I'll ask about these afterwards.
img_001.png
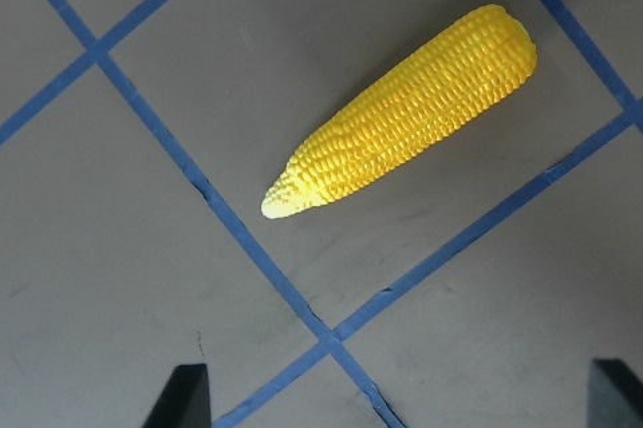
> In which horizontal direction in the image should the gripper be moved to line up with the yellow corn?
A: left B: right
B
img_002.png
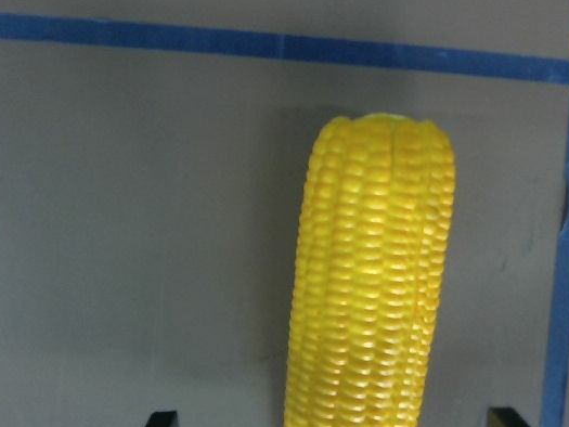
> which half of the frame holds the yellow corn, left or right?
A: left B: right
B
